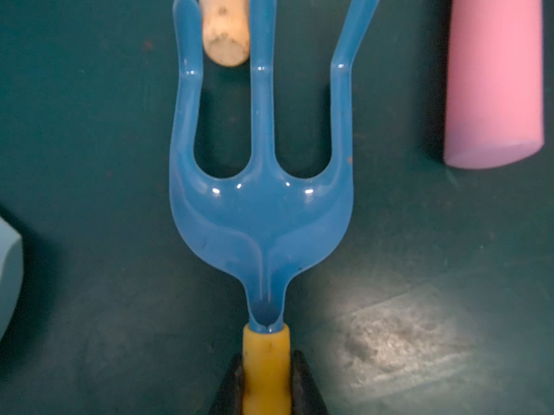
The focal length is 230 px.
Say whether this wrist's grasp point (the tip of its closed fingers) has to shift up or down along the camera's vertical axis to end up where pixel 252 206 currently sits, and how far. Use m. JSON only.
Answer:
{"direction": "up", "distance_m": 0.054}

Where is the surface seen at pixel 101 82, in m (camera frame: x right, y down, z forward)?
(-0.078, -0.052, 0.102)

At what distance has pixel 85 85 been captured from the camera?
0.102 m

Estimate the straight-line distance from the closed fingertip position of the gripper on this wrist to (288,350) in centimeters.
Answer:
2.0

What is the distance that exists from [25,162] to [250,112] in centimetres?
10.5

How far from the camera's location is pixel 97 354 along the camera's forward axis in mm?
100

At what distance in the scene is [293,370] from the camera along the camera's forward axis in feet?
0.240

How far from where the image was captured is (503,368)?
97 millimetres

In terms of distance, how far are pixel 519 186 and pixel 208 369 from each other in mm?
148

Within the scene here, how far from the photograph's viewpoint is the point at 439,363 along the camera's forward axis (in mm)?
97

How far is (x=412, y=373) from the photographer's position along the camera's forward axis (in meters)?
0.097

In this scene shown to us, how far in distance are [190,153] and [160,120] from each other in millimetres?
28

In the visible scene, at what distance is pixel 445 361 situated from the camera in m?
0.097

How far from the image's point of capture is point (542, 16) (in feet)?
0.270

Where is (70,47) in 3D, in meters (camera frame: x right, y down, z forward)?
(-0.093, -0.067, 0.103)

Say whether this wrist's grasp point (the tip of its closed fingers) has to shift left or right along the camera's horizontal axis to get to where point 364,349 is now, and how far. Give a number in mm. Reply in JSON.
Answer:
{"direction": "right", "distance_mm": 41}

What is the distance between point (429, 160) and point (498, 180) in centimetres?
2.8

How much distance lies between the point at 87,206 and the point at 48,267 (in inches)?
1.28

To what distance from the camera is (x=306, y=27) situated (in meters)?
0.100

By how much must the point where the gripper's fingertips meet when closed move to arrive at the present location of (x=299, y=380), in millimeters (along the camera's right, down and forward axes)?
(11, -5, -25)

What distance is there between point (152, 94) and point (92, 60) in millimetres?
32

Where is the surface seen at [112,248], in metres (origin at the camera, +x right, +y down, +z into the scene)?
(-0.074, 0.017, 0.101)
